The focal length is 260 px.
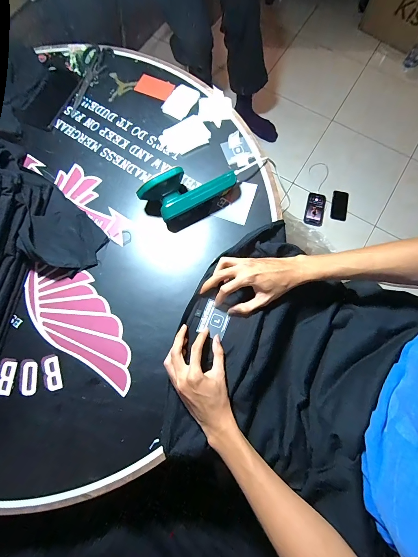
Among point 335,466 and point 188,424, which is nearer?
point 335,466

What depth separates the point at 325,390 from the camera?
1.463 ft

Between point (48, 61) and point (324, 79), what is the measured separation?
122.8 cm

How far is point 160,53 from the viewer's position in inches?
55.88

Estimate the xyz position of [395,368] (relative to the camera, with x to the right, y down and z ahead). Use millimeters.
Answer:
(284, 138, 395)

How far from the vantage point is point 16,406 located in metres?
0.459

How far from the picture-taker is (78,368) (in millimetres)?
472

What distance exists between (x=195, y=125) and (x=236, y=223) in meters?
0.251

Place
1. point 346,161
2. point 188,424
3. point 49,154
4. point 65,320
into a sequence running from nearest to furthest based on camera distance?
point 188,424 < point 65,320 < point 49,154 < point 346,161

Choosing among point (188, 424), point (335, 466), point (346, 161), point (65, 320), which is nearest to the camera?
point (335, 466)

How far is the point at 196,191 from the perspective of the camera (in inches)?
19.83

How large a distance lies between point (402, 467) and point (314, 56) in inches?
65.39

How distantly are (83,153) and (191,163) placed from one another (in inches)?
9.62

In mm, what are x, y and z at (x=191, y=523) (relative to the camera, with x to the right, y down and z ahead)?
(-36, 505, 534)

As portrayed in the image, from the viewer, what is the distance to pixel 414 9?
1.140 metres

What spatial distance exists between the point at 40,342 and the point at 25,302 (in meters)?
0.085

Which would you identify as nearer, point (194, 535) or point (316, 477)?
point (316, 477)

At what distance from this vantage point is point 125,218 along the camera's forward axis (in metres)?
0.537

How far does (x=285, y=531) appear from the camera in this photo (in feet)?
1.043

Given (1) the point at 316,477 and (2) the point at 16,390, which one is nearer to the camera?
(1) the point at 316,477

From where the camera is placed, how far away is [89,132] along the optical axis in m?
0.590

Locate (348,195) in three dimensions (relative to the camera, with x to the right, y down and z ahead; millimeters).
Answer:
(610, -364, 1136)

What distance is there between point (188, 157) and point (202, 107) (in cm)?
13.7
